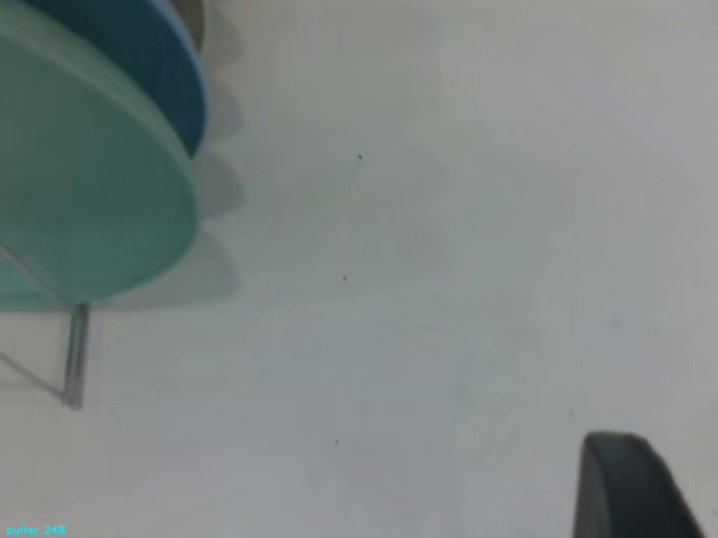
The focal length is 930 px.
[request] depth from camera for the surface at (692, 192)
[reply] 43.8 centimetres
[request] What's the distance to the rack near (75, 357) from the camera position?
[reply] 38.5 centimetres
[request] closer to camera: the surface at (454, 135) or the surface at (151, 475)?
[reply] the surface at (151, 475)
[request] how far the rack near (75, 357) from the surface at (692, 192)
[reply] 28.6 centimetres
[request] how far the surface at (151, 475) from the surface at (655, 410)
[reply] 21.1 centimetres
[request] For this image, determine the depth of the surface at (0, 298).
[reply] 38.4 centimetres
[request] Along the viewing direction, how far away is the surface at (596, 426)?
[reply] 39.4 centimetres
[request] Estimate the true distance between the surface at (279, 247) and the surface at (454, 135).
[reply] 10.0 centimetres
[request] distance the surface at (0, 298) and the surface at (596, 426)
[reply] 25.3 centimetres
